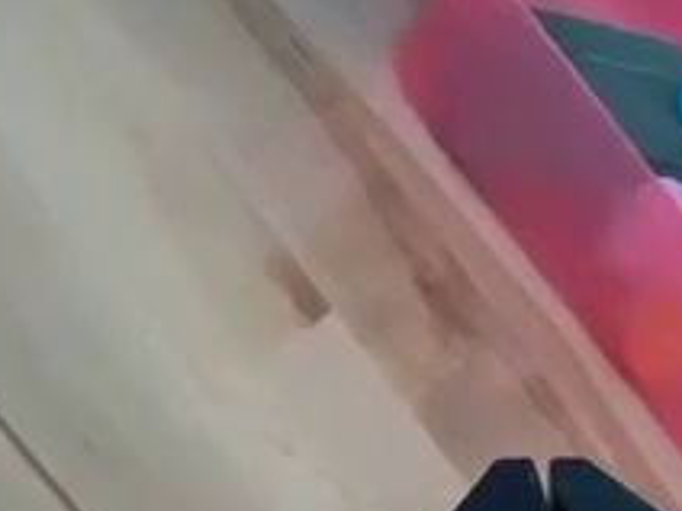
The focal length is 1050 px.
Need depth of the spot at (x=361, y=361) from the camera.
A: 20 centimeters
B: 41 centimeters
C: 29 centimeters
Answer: C: 29 centimeters
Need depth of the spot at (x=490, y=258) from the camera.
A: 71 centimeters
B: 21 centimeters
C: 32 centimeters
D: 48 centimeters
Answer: C: 32 centimeters
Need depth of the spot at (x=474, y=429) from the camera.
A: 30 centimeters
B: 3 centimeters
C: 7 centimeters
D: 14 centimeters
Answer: A: 30 centimeters
